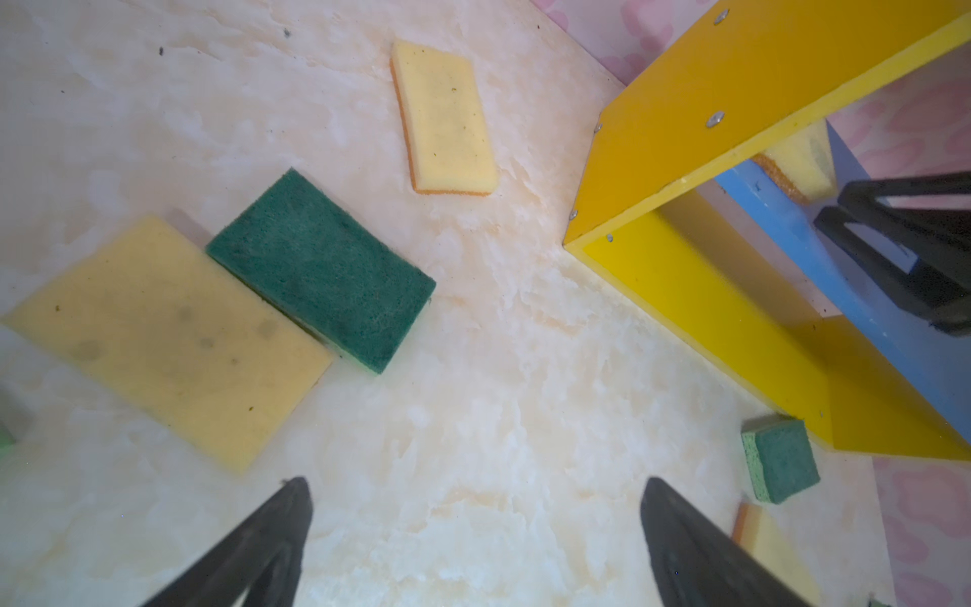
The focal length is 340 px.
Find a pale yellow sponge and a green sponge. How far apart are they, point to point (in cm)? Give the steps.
Pale yellow sponge: at (146, 314), depth ≈ 16.3 cm
Green sponge: at (295, 247), depth ≈ 20.1 cm
Offset in the image plane ≈ 6.3 cm
Depth offset = 20.1 - 16.3 = 3.8 cm
Total distance = sqrt(offset in the image plane^2 + depth offset^2) = sqrt(6.3^2 + 3.8^2) = 7.4 cm
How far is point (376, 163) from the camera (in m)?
0.262
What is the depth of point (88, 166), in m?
0.182
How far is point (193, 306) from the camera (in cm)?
17.2
